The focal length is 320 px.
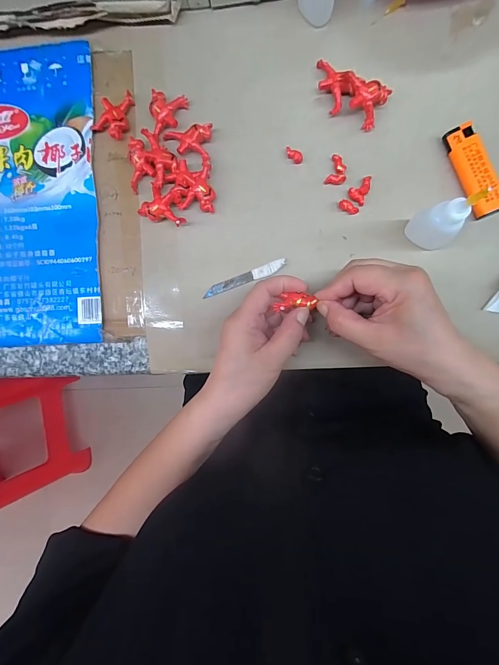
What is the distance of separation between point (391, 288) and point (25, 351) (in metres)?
0.354

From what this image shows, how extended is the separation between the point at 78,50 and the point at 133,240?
0.630 feet

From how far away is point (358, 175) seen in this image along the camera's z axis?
0.291 m

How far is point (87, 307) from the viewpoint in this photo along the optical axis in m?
0.309

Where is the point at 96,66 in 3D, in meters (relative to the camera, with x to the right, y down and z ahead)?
(-0.149, -0.260, 0.310)

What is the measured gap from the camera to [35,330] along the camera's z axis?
1.033ft

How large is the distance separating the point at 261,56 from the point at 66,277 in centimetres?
28.4

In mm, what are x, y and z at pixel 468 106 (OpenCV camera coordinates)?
(197, -204, 287)

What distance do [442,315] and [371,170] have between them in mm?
154

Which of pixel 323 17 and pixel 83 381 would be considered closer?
pixel 323 17

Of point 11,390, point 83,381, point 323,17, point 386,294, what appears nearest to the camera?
point 386,294

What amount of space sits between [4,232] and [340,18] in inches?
15.05

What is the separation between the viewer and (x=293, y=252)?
0.976ft

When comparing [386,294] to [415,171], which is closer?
[386,294]

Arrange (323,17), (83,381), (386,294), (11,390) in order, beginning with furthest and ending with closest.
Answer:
(83,381) → (11,390) → (323,17) → (386,294)

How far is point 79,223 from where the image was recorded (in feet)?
1.021

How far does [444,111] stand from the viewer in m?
0.290

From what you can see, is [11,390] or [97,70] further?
[11,390]

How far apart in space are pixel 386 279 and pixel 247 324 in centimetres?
10.5

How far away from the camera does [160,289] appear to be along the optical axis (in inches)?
12.18

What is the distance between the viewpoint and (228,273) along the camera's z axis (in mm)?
302

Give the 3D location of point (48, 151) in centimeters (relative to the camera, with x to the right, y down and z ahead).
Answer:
(-19.8, -17.9, 31.4)

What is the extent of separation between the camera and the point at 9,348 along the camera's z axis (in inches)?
13.14
